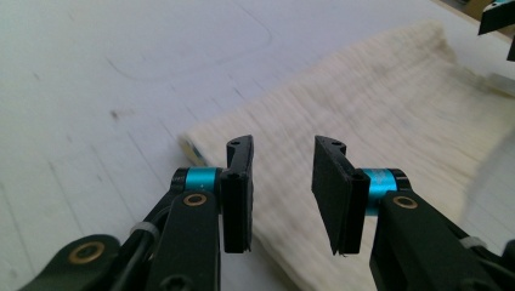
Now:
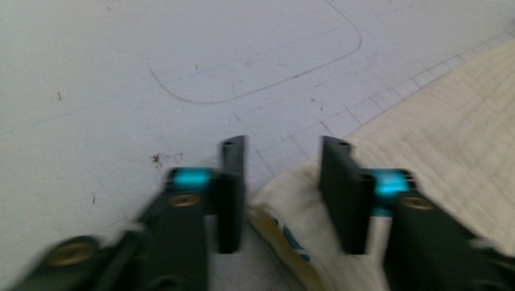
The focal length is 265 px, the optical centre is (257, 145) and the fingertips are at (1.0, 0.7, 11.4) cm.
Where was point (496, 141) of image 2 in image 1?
[354, 96]
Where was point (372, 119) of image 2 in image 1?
[272, 87]
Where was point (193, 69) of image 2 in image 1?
[140, 57]
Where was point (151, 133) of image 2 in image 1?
[110, 100]
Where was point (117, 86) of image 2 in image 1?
[81, 70]
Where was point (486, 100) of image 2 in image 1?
[352, 69]
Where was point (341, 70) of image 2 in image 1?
[253, 57]
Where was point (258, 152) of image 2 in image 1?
[188, 109]
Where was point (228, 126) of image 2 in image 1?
[167, 93]
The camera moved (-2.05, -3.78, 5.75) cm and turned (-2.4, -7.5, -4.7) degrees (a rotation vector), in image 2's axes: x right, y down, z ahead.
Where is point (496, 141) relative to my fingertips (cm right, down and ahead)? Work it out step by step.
Match in image 1: (354, 96)
Lens distortion: small
Corrected for the turn = (354, 96) rotated by (2.4, 7.5, 4.7) degrees = (401, 91)
Shift in x = 401 − 496 = -95 px
Pixels from centre = 401 − 257 = 144 px
Depth = (focal length × move right − pixels from centre × move ahead) / shift = (265 × (-2.05) − 144 × 5.75) / (-95) = (-543.25 − 828) / (-95) = -1371.25 / (-95) = 14.4 cm
Right of the camera = (x − centre x) × depth / focal length = (496 − 257) × 14.4 / 265 = 13.0 cm
Down from the camera = (y − centre y) × depth / focal length = (141 − 145) × 14.4 / 265 = -0.2 cm
From the fingertips = (right, down, depth) − fingertips = (13.0, -0.2, 14.4) − (1.0, 0.7, 11.4) = (12.0, -0.9, 3.0) cm
Would the fingertips close on that exact spot? no
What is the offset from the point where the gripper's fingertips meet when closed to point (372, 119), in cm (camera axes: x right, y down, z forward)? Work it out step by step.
Match in image 1: (272, 87)
Lens distortion: small
Corrected for the turn = (272, 87) rotated by (2.4, 7.5, 4.7) degrees = (313, 77)
Shift in x = 313 − 372 = -59 px
Pixels from centre = 313 − 257 = 56 px
Depth = (focal length × move right − pixels from centre × move ahead) / shift = (265 × (-2.05) − 56 × 5.75) / (-59) = (-543.25 − 322) / (-59) = -865.25 / (-59) = 14.7 cm
Right of the camera = (x − centre x) × depth / focal length = (372 − 257) × 14.7 / 265 = 6.4 cm
Down from the camera = (y − centre y) × depth / focal length = (119 − 145) × 14.7 / 265 = -1.4 cm
From the fingertips = (right, down, depth) − fingertips = (6.4, -1.4, 14.7) − (1.0, 0.7, 11.4) = (5.4, -2.1, 3.3) cm
Would the fingertips close on that exact spot? no
